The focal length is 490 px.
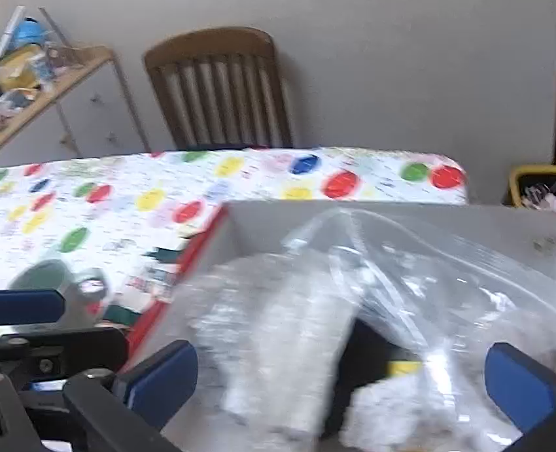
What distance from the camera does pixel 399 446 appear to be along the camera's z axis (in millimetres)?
257

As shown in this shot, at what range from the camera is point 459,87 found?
3.941ft

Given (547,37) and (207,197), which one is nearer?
(207,197)

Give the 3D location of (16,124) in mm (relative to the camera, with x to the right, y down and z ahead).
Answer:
(-671, -254, 1091)

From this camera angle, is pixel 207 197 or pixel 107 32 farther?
pixel 107 32

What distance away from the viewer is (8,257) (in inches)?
25.39

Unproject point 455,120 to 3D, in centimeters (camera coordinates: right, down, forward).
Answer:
(48.4, -29.6, 126.1)

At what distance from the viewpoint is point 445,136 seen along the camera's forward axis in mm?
1302

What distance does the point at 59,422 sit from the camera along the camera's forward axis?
0.082 m

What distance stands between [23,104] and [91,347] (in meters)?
1.244

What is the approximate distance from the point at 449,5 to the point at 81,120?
103.8cm

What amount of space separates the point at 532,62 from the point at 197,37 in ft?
2.964

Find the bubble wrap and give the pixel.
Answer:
[282, 331]

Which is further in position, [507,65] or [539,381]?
[507,65]

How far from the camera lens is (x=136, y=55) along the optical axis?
1.403 metres

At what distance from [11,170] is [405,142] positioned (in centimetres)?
102.9

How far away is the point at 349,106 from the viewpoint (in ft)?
4.361

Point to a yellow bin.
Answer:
[551, 188]

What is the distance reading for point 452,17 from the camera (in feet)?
3.573
